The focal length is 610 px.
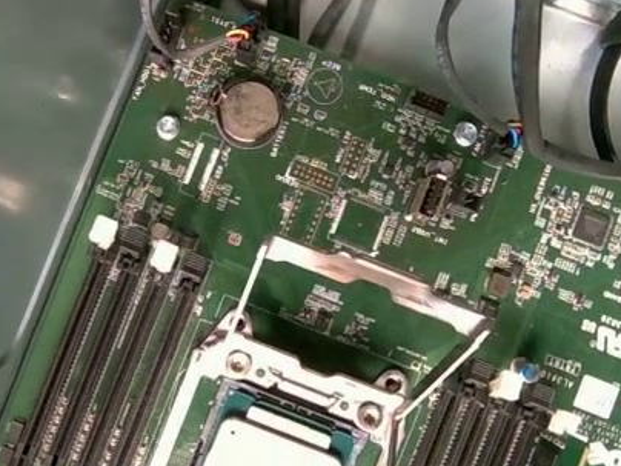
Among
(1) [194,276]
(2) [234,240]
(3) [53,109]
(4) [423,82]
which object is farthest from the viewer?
(4) [423,82]

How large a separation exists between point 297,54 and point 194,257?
0.08m

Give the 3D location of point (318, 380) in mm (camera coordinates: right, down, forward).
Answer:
(2, 47, 195)

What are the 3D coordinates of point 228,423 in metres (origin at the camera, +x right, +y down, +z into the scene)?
(-0.027, 0.061, 0.192)

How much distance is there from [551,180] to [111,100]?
0.15 meters

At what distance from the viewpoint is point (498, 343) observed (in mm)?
210

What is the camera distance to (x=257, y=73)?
0.683ft

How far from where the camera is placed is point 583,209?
0.22 m

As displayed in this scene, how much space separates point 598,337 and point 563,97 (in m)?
0.09

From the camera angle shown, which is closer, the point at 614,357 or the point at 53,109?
the point at 53,109

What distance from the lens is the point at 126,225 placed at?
0.20m

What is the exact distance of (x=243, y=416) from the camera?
195 mm

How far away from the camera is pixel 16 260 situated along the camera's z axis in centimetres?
16.7

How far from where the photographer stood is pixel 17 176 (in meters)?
0.15

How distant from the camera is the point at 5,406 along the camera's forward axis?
0.643 feet

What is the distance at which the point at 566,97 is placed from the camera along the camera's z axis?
231 millimetres

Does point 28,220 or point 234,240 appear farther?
point 234,240

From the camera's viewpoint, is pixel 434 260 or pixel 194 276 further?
pixel 434 260

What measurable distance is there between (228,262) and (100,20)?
0.277 feet

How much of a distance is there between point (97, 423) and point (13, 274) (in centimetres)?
5.8

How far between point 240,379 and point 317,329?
31mm

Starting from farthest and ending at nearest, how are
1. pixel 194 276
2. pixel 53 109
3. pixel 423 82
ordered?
pixel 423 82 > pixel 194 276 > pixel 53 109

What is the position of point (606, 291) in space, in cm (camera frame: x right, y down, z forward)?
(10.0, 2.0, 21.5)
